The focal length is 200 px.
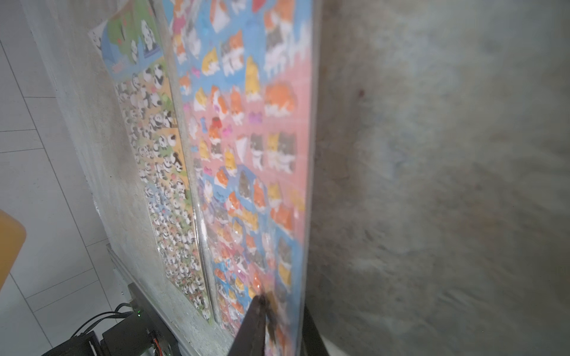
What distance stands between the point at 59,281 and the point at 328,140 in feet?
2.458

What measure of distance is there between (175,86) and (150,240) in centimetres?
19.6

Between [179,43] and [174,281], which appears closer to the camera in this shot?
[179,43]

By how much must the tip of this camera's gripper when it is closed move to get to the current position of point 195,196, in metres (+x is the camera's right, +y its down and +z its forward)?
(-0.053, -0.046, 0.034)

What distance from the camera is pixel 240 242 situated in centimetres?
10.6

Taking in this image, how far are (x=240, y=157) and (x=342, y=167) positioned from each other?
4.2cm

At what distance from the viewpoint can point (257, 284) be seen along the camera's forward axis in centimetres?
10.4

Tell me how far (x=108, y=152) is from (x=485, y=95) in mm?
333

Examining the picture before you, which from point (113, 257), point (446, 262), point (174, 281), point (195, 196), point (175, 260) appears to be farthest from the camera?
point (113, 257)

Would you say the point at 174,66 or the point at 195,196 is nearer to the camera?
the point at 174,66

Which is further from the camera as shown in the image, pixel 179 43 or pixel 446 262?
pixel 179 43

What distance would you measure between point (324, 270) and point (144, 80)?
0.148 m

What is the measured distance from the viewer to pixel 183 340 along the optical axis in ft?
0.890

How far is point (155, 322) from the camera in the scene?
323 mm

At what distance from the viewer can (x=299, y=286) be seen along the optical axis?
80mm

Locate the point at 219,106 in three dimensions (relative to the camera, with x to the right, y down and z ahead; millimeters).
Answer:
(-23, -31, 81)

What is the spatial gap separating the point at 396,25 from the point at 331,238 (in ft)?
0.194

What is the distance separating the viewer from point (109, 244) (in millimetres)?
542

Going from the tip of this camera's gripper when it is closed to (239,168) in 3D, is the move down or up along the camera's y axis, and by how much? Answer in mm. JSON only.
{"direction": "up", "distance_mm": 59}

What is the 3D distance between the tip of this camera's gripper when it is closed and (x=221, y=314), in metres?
0.088

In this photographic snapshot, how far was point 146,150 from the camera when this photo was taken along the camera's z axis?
15.9cm

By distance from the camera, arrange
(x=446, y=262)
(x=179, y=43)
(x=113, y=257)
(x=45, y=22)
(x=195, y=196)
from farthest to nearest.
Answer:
(x=113, y=257)
(x=45, y=22)
(x=195, y=196)
(x=179, y=43)
(x=446, y=262)

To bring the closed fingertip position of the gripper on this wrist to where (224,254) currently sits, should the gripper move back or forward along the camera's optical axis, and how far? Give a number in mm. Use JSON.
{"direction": "forward", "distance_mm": 29}

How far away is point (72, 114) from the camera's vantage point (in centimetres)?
34.5

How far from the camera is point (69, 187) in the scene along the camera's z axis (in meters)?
0.488

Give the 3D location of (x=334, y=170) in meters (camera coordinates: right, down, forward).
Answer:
(0.019, -0.005, 0.065)

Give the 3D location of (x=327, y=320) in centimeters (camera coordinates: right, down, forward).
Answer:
(2.2, 5.3, 8.6)
